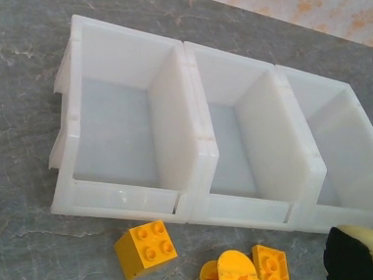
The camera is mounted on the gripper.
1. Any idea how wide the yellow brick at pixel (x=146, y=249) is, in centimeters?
Approximately 4.6 cm.
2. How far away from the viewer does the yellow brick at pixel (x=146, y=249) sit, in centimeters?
Approximately 29.7 cm.
